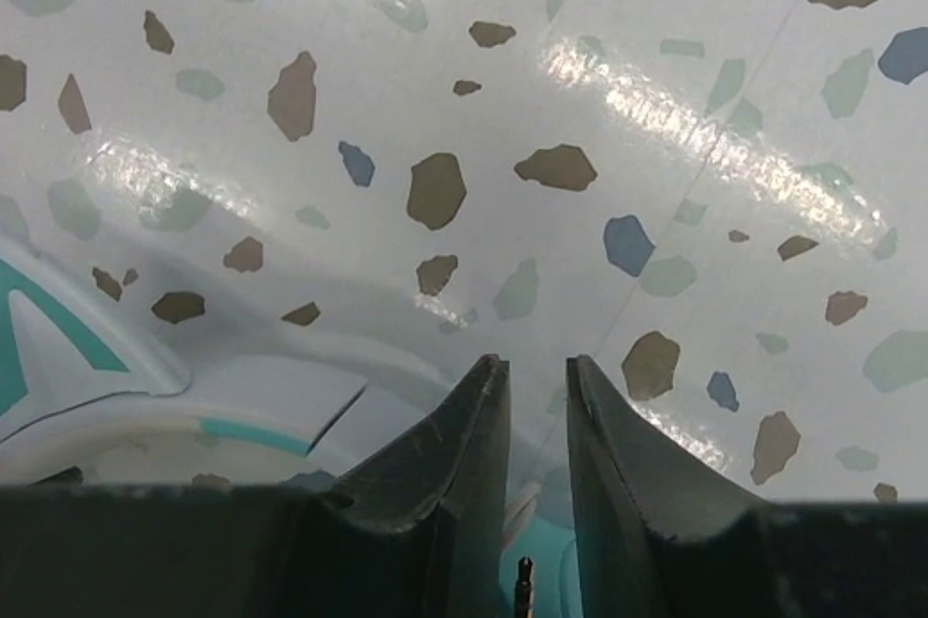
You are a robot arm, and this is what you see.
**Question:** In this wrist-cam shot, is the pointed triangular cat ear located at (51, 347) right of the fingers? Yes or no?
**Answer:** No.

